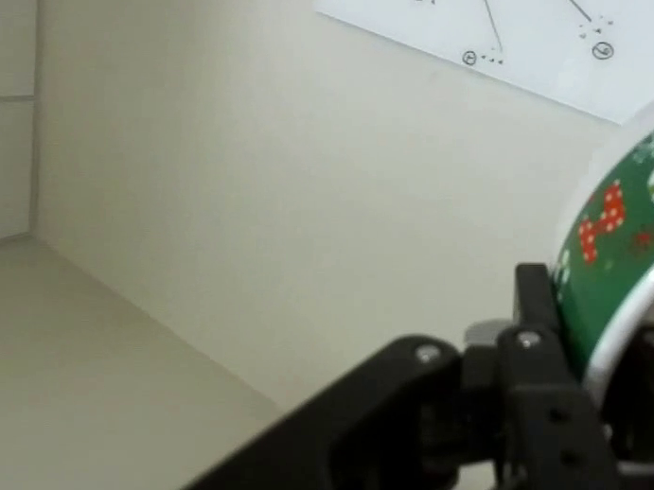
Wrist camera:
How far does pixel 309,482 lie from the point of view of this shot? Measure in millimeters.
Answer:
92mm or so.
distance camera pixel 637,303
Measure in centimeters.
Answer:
Its depth is about 11.4cm.
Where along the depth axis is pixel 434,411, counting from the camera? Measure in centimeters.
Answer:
Somewhere near 11.5cm.
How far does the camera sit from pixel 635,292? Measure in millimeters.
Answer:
114mm from the camera.
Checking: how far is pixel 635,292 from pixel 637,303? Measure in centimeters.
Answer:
Just about 0.2cm.
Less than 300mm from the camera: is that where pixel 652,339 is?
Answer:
Yes
